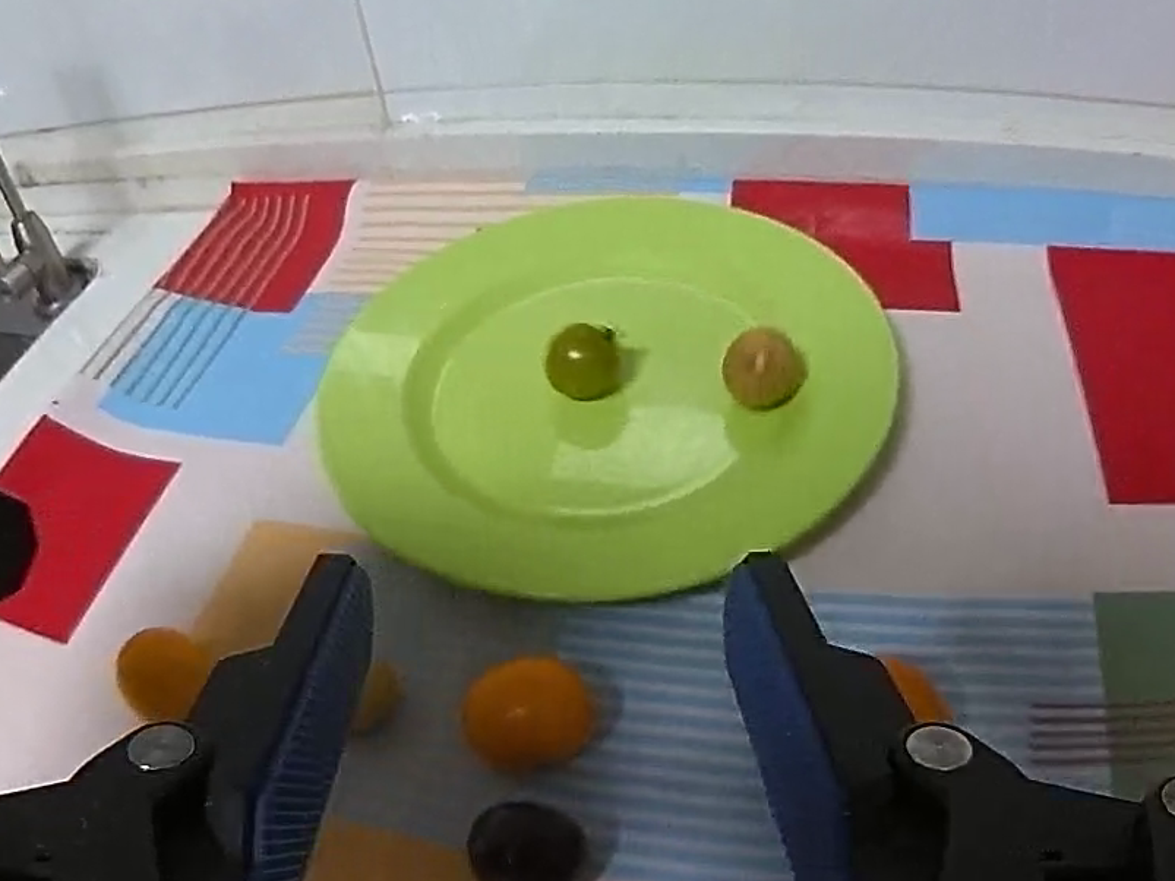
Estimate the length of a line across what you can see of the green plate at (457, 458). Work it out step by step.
Actual size ≈ 21.4 cm
Edges: (318, 399), (896, 399)
Apparent size = 896 − 318 = 578 px
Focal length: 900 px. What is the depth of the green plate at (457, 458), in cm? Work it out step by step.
Distance = focal length × actual size / apparent size = 900 × 21.4 / 578 = 33.3 cm
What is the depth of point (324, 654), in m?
0.095
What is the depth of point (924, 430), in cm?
30.6
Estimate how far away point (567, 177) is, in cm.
44.6
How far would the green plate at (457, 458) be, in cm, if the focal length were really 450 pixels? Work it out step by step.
Distance = focal length × actual size / apparent size = 450 × 21.4 / 578 = 16.7 cm
